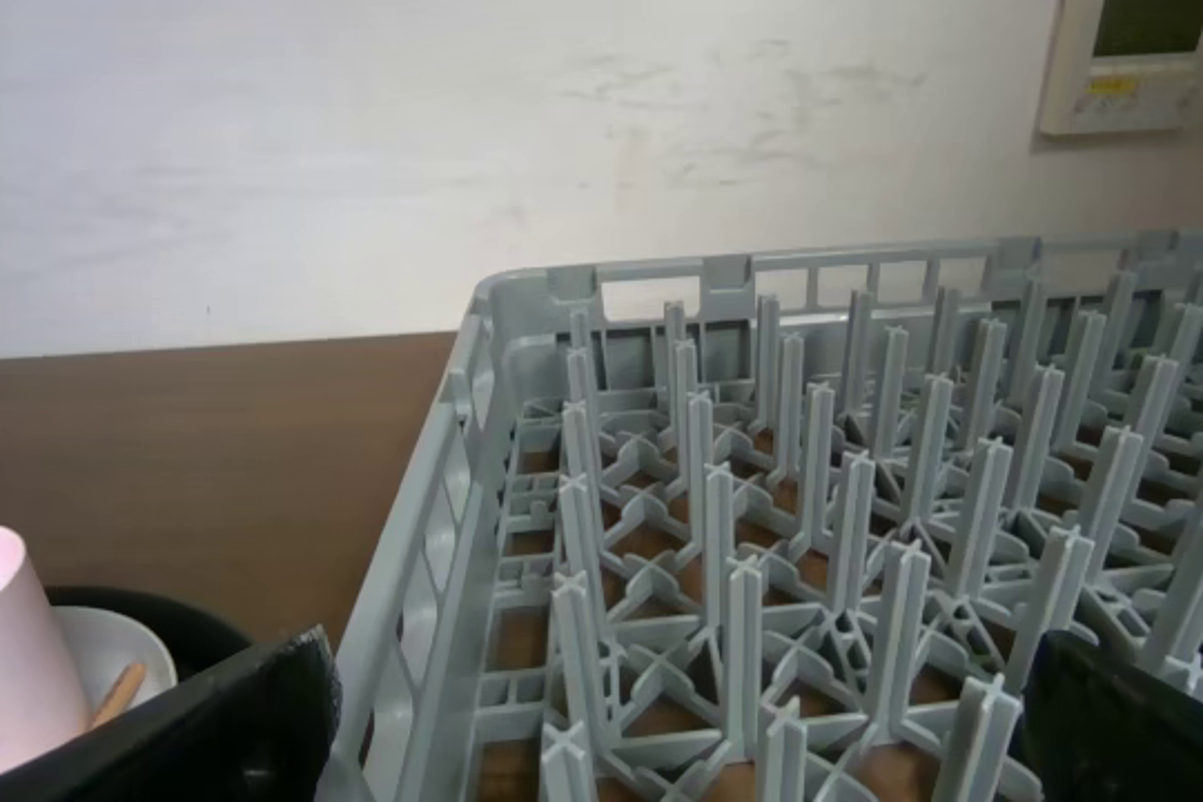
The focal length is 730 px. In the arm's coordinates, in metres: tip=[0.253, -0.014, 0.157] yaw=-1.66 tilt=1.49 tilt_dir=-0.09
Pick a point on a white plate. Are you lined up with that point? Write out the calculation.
White plate: at (112, 642)
Going straight down, the gripper lands: below the image
Gap right in the image: about -0.230 m
Gap up in the image: about 0.131 m
Image right, in the arm's axes = (cos(yaw), sin(yaw)) = (cos(-1.66), sin(-1.66)) = (-0.089, -0.996)
Image up, in the arm's axes = (-sin(yaw), cos(yaw)) = (0.996, -0.089)
Move = gap right * image right + gap up * image up = -0.230 * (-0.089, -0.996) + 0.131 * (0.996, -0.089) = (0.151, 0.217) m
New position = tip + move = (0.253, -0.014) + (0.151, 0.217) = (0.404, 0.203) m
Distance to move = sqrt(0.151^2 + 0.217^2) = 0.264 m
Lined up (within 0.02 m)? 0.264 >= 0.02, so no
